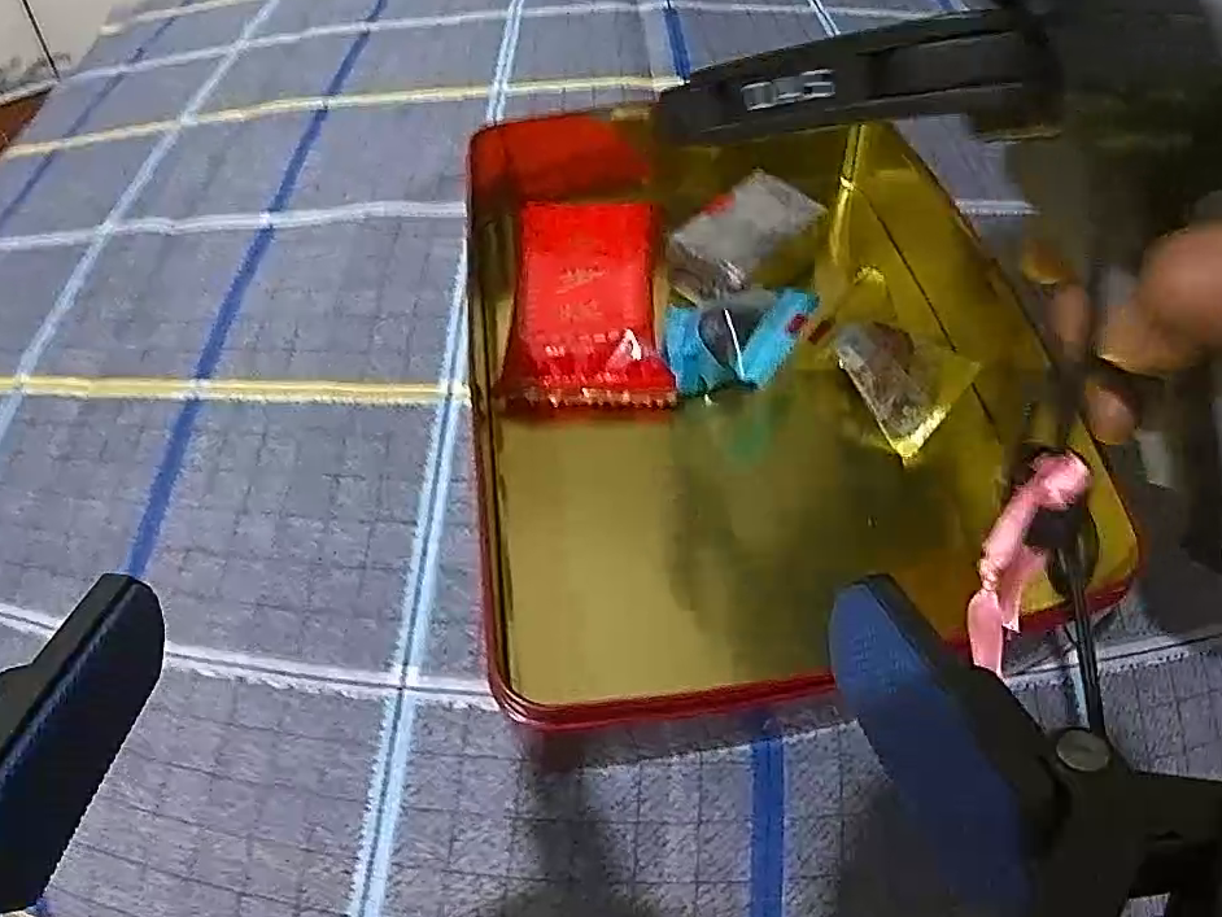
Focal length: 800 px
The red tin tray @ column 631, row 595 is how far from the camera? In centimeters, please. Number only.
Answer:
22.6
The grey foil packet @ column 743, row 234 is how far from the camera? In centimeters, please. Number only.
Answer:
28.5
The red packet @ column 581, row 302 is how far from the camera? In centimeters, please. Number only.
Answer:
28.7
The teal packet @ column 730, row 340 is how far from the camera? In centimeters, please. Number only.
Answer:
25.1
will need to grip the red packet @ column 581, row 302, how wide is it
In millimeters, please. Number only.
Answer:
51
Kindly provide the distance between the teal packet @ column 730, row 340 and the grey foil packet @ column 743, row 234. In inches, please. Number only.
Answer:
2.1
